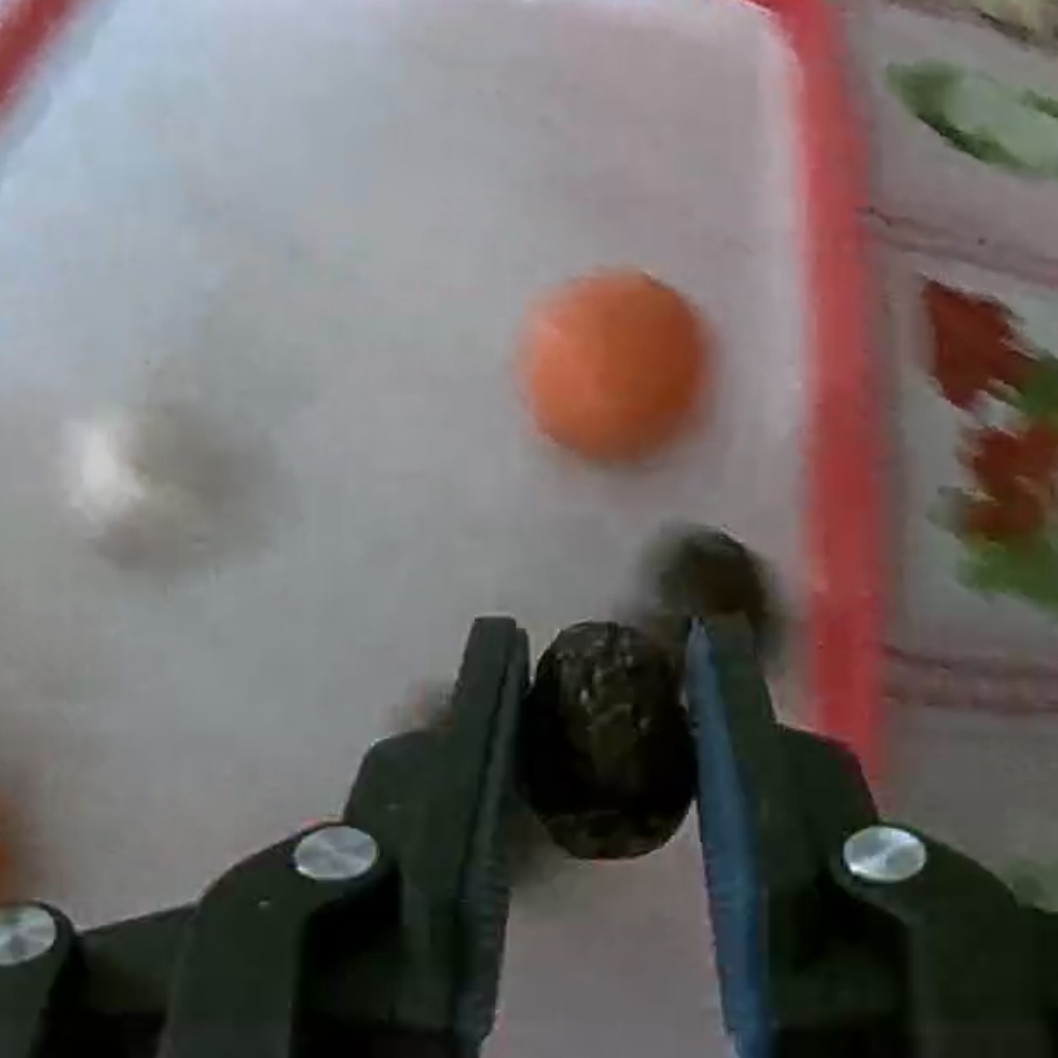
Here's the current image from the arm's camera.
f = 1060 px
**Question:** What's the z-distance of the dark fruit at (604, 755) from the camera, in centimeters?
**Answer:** Roughly 10.8 centimeters.

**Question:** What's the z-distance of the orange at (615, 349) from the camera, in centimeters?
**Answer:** Roughly 19.4 centimeters.

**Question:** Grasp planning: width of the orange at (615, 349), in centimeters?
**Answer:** Roughly 3.5 centimeters.

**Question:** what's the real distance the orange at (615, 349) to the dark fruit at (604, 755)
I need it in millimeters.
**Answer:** Roughly 97 millimeters.

